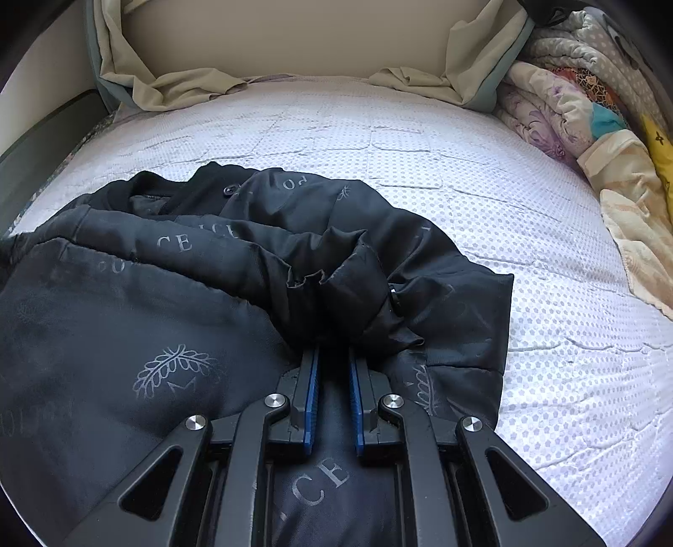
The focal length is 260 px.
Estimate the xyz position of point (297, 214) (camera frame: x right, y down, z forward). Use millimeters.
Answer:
(-22, -45, 155)

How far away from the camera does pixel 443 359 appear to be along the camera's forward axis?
108 millimetres

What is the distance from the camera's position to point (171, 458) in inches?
1.96

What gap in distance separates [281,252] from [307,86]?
0.626 m

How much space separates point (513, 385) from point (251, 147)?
36.7 centimetres

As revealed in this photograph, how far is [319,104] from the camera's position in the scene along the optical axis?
399 mm

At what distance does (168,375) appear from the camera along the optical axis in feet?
0.287

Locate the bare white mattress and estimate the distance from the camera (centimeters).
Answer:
(525, 261), 16.5 centimeters

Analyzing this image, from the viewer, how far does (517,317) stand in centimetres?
13.6

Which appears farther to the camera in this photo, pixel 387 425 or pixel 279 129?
pixel 279 129

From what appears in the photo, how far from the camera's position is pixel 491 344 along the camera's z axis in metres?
0.109

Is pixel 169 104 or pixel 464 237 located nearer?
pixel 464 237

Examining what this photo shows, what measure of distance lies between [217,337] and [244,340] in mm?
12

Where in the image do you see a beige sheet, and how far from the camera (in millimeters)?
(176, 90), 510 millimeters

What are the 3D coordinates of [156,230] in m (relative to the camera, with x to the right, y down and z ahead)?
(-0.098, -0.032, 0.118)

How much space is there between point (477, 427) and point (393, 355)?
51 mm

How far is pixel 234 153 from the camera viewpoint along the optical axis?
291 millimetres

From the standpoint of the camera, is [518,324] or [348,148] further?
[348,148]

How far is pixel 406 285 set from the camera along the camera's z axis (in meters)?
0.121

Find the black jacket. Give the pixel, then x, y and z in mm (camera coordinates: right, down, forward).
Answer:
(176, 294), at (-73, 3, 106)

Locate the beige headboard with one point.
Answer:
[294, 38]
